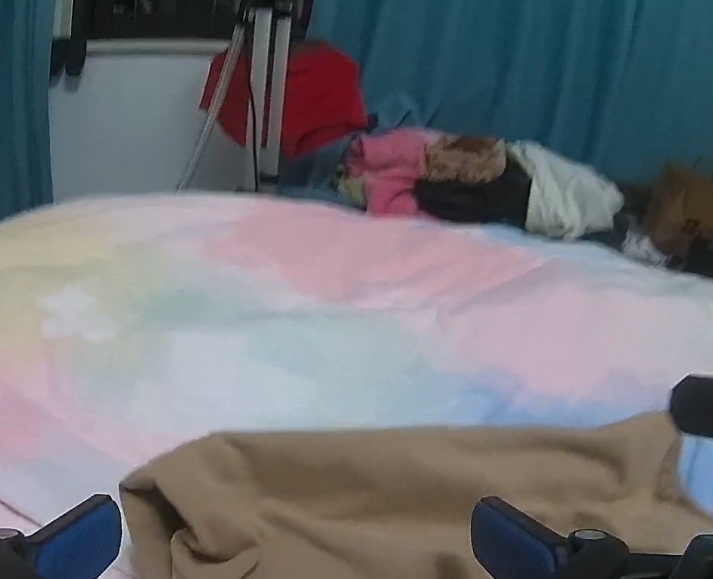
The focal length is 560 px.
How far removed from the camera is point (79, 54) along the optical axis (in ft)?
4.630

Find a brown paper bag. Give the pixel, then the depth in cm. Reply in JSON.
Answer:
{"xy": [692, 212], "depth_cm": 155.6}

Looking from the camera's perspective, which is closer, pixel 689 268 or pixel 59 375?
pixel 59 375

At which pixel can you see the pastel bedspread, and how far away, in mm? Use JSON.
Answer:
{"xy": [216, 324], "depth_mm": 383}

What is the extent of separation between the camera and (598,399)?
39.4 centimetres

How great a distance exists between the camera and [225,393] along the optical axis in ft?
1.037

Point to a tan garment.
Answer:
[367, 520]

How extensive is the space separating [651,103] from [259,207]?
1.644m

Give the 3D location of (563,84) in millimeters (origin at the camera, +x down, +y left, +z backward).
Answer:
(-653, -648, -1605)

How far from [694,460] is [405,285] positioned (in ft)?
0.921

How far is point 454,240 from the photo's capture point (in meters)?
0.620

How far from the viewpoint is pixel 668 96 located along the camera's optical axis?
1.663m

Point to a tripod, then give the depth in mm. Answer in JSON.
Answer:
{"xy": [261, 67], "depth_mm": 1007}

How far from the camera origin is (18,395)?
27.5 centimetres

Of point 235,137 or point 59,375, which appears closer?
point 59,375

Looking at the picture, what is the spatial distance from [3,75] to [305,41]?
869 mm

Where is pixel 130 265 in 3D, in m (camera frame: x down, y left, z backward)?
(-0.023, 0.184, -0.440)

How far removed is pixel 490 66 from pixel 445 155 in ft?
1.451

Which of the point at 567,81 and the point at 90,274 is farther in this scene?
the point at 567,81

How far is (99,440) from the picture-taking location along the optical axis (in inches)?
10.22

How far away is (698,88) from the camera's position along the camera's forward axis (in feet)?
5.448
